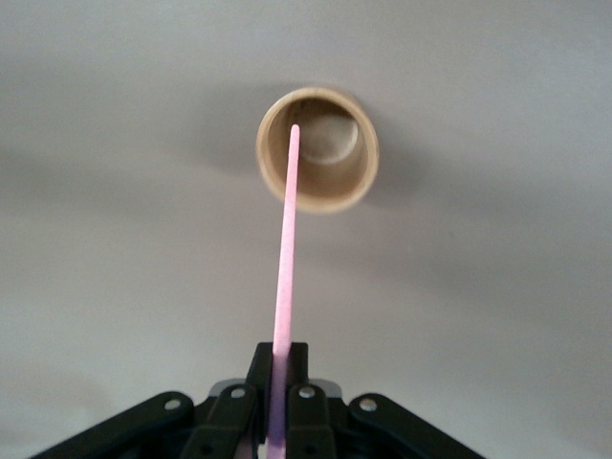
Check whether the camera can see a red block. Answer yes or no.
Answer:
no
In terms of distance to the camera, which is greater: the tan cup or the spot at [239, 312]?
Answer:
I think the spot at [239, 312].
how far between the spot at [409, 172] and the spot at [345, 215]
Report lengths in meters.
Answer:
approx 0.079 m
Looking at this photo, what's the depth of the spot at [598, 47] (meters)?
Answer:
Estimated at 0.317 m.
